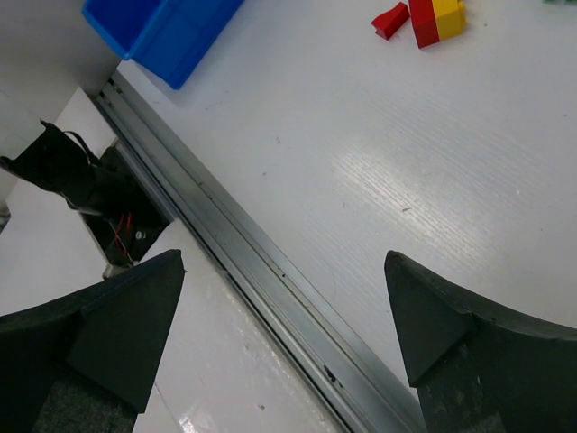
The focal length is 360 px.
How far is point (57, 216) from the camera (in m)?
0.582
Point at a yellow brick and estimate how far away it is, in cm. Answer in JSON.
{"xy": [453, 26], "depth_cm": 31.2}
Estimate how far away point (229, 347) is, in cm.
35.5
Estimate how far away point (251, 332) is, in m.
0.347
